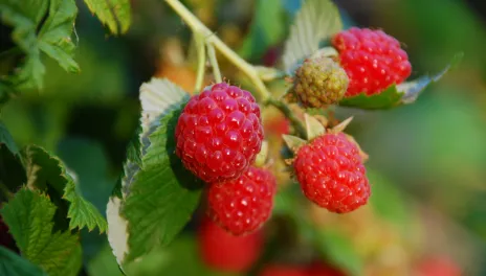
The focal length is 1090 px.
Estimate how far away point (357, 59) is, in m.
0.234
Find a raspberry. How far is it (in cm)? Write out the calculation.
Position in the image: (219, 133)
Endpoints: (203, 180), (235, 87)
Size in the image = sqrt((235 - 203)^2 + (180 - 87)^2) = 98 px
True size: about 1.9 cm
Depth = focal length * true size / size in the image = 1090 * 1.9 / 98 = 21.1 cm
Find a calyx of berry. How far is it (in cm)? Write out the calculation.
Position in the image: (319, 131)
Endpoints: (282, 135), (353, 137)
Size in the image = sqrt((353 - 282)^2 + (137 - 135)^2) = 71 px
True size: about 1.5 cm
Depth = focal length * true size / size in the image = 1090 * 1.5 / 71 = 23.0 cm
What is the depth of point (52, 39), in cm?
19.9
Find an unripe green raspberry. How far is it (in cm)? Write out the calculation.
Position in the image: (321, 82)
Endpoints: (294, 90), (346, 74)
Size in the image = sqrt((346 - 294)^2 + (90 - 74)^2) = 54 px
True size: about 1.1 cm
Depth = focal length * true size / size in the image = 1090 * 1.1 / 54 = 22.2 cm
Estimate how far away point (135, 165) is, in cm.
21.5
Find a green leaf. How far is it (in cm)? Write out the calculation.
Position in the image: (138, 147)
Endpoints: (119, 265), (163, 78)
Size in the image = sqrt((163 - 119)^2 + (265 - 78)^2) = 192 px
True size: about 3.8 cm
Depth = focal length * true size / size in the image = 1090 * 3.8 / 192 = 21.6 cm
